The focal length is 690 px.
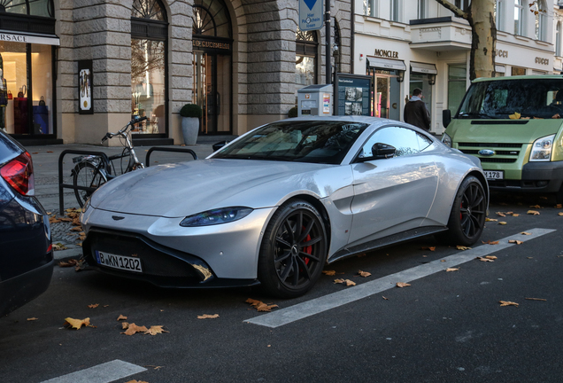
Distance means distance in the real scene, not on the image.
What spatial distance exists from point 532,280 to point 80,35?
16900 mm

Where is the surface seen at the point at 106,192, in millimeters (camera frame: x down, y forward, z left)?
(10, 5305, 1348)

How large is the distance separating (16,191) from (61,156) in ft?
15.3

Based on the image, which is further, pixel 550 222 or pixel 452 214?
pixel 550 222

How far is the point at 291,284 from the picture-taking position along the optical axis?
16.2 ft

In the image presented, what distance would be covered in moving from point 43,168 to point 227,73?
40.1 ft

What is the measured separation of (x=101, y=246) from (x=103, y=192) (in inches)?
23.2

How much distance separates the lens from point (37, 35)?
1889cm

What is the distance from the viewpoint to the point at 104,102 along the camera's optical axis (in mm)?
19016

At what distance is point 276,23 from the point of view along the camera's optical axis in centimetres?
2383

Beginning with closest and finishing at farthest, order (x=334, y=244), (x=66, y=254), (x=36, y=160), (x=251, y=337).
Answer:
(x=251, y=337) < (x=334, y=244) < (x=66, y=254) < (x=36, y=160)

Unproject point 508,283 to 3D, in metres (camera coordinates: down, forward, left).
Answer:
(0.73, 5.47, -1.81)

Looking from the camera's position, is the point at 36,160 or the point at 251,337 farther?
the point at 36,160

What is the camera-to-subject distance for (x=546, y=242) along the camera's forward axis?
7.23 m

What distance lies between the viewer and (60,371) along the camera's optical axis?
3.53 m

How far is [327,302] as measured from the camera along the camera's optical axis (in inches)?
191

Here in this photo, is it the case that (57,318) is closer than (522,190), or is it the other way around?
(57,318)

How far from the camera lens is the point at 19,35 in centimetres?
1838

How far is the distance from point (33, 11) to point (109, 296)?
54.0 ft

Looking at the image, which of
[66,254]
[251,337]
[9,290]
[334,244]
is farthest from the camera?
[66,254]

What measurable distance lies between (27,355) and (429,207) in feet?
12.8

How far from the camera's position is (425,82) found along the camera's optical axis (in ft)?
110

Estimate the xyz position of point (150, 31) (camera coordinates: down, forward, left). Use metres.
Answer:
(-4.72, 20.31, 3.88)
